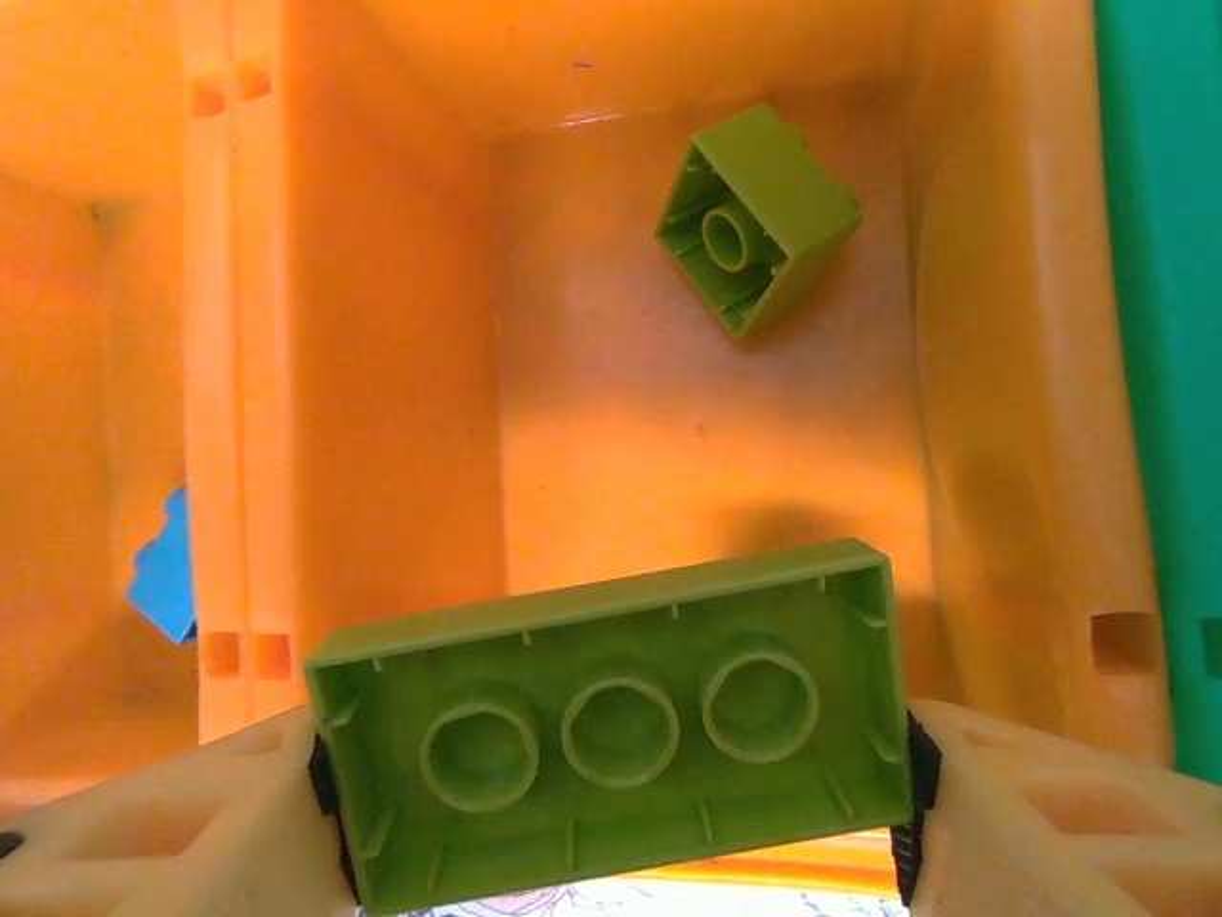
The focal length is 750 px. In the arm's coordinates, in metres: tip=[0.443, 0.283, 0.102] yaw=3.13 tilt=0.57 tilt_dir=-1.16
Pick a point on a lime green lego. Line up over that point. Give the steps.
Lime green lego: pixel (621, 726)
Spot straight below the gripper: (626, 742)
Error right in the picture ≈ 0.002 m
Error up in the picture ≈ 0.005 m
Picture right, in the arm's axes = (cos(yaw), sin(yaw)) = (cos(3.13), sin(3.13)) = (-1.000, 0.012)
Picture up, in the arm's axes = (-sin(yaw), cos(yaw)) = (-0.012, -1.000)
Move = error right · picture right + error up · picture up = 0.002 · (-1.000, 0.012) + 0.005 · (-0.012, -1.000) = (-0.002, -0.005) m
Target = tip + move = (0.443, 0.283) + (-0.002, -0.005) = (0.441, 0.278) m
Length of the move = √((-0.002)² + (-0.005)²) = 0.005 m
Already lined up (within 0.02 m)? 0.005 < 0.02, so yes
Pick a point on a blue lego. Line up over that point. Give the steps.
Blue lego: pixel (163, 564)
Spot straight below the gripper: (626, 742)
Error right in the picture ≈ -0.121 m
Error up in the picture ≈ 0.019 m
Picture right, in the arm's axes = (cos(yaw), sin(yaw)) = (cos(3.13), sin(3.13)) = (-1.000, 0.012)
Picture up, in the arm's axes = (-sin(yaw), cos(yaw)) = (-0.012, -1.000)
Move = error right · picture right + error up · picture up = -0.121 · (-1.000, 0.012) + 0.019 · (-0.012, -1.000) = (0.121, -0.020) m
Target = tip + move = (0.443, 0.283) + (0.121, -0.020) = (0.564, 0.263) m
Length of the move = √(0.121² + (-0.020)²) = 0.123 m
Already lined up (within 0.02 m)? 0.123 ≥ 0.02, so no
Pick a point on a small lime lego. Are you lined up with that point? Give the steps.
Small lime lego: pixel (755, 214)
Spot straight below the gripper: (626, 742)
Error right in the picture ≈ 0.015 m
Error up in the picture ≈ 0.084 m
Picture right, in the arm's axes = (cos(yaw), sin(yaw)) = (cos(3.13), sin(3.13)) = (-1.000, 0.012)
Picture up, in the arm's axes = (-sin(yaw), cos(yaw)) = (-0.012, -1.000)
Move = error right · picture right + error up · picture up = 0.015 · (-1.000, 0.012) + 0.084 · (-0.012, -1.000) = (-0.016, -0.084) m
Target = tip + move = (0.443, 0.283) + (-0.016, -0.084) = (0.427, 0.199) m
Length of the move = √((-0.016)² + (-0.084)²) = 0.086 m
Lined up (within 0.02 m)? 0.086 ≥ 0.02, so no
